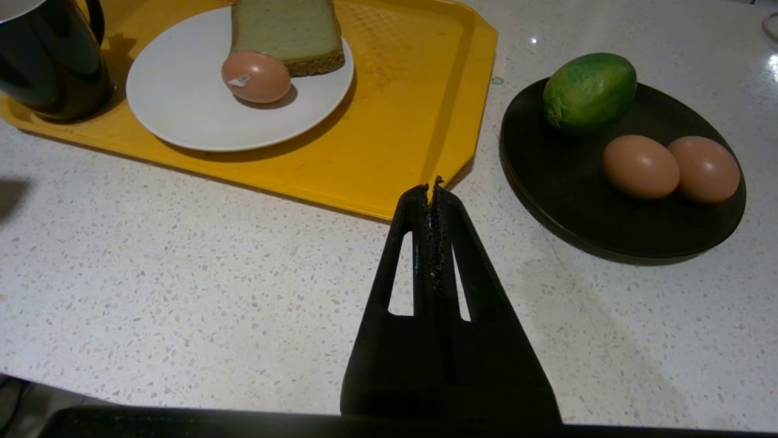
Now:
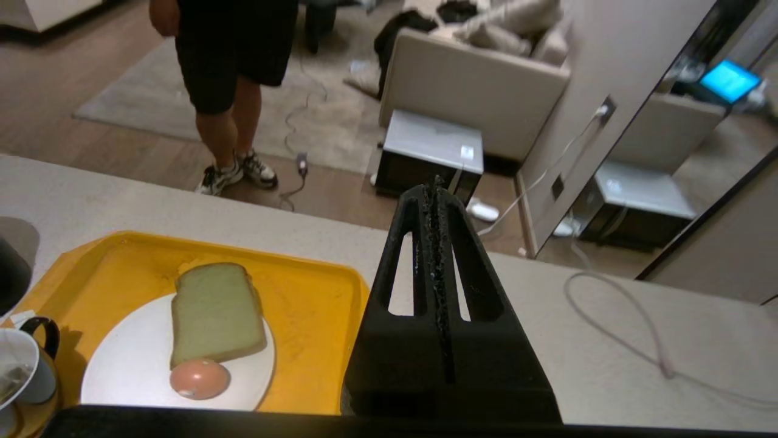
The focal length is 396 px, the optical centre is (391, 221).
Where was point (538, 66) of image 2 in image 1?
out of view
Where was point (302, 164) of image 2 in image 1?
hidden
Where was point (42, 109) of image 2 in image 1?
out of view
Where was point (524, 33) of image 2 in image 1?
out of view
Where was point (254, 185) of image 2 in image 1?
hidden
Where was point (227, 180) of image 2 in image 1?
hidden
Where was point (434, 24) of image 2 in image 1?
out of view
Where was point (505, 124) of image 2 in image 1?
out of view
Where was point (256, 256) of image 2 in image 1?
out of view
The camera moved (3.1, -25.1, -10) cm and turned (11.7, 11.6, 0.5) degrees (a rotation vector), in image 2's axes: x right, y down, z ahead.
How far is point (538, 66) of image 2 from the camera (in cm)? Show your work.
In image 1: out of view, so can't triangulate
Depth ≈ 178.5 cm
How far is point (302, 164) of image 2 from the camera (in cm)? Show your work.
In image 1: hidden, so can't triangulate
Depth ≈ 196.1 cm
